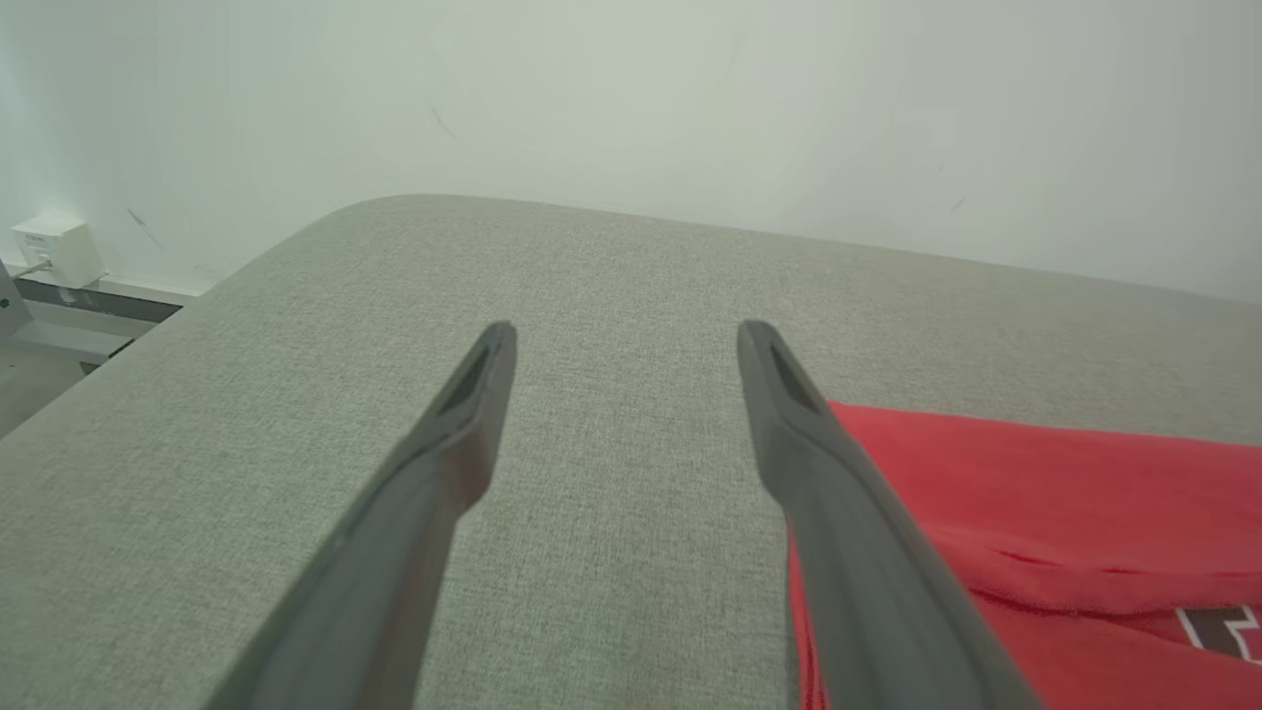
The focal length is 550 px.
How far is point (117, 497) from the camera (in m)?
0.212
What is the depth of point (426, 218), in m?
0.443
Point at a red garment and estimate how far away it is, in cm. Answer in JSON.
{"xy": [1098, 529], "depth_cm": 20.6}
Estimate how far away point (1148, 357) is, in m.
0.325
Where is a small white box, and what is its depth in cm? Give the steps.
Location: (55, 238)
Edge pixels: (45, 217), (72, 286)
Span in the image = sqrt((72 - 45)**2 + (286 - 217)**2) = 74 px
Actual span ~ 10.2 cm
Distance from the camera = focal length * actual span / span in the image = 550 * 10.2 / 74 = 75.8 cm
